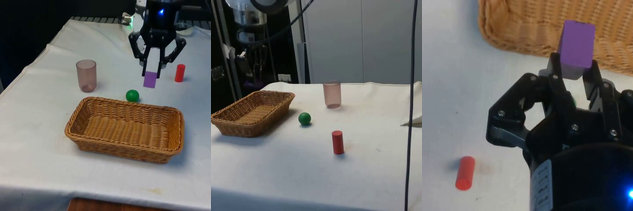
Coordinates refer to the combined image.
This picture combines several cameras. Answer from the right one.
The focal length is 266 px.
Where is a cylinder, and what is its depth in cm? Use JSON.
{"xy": [464, 173], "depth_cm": 48.2}
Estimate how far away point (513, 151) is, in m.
0.524
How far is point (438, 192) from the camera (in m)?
0.559
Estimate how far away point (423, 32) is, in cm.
38.8
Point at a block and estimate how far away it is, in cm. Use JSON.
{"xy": [576, 43], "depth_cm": 21.7}
